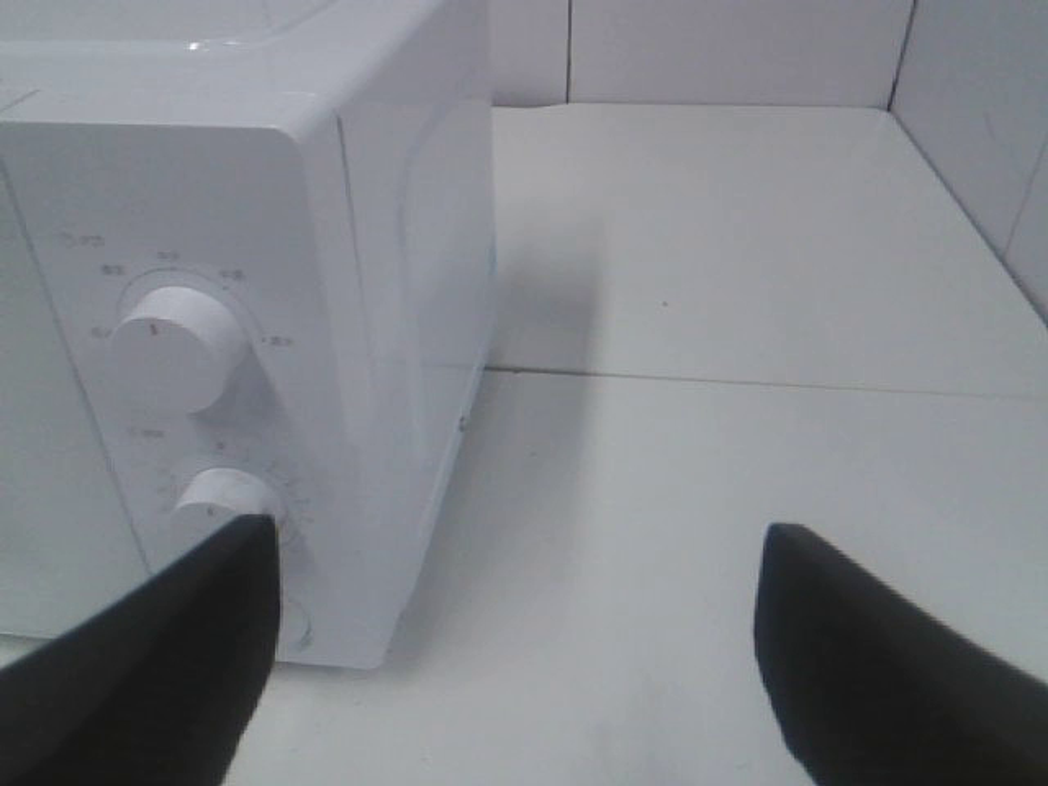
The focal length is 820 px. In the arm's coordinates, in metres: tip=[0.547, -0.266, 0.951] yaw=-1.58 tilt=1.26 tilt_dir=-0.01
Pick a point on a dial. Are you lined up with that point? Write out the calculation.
Dial: pixel (180, 344)
Going straight down, the gripper lands: below the image
Gap right in the image ≈ -0.106 m
Gap up in the image ≈ 0.133 m
Image right, in the arm's axes = (cos(yaw), sin(yaw)) = (cos(-1.58), sin(-1.58)) = (-0.009, -1.000)
Image up, in the arm's axes = (-sin(yaw), cos(yaw)) = (1.000, -0.009)
Move = gap right × image right + gap up × image up = -0.106 × (-0.009, -1.000) + 0.133 × (1.000, -0.009) = (0.134, 0.105) m
New position = tip + move = (0.547, -0.266) + (0.134, 0.105) = (0.681, -0.161) m
Distance to move = √(0.134² + 0.105²) = 0.170 m
Lined up (within 0.02 m)? 0.170 ≥ 0.02, so no
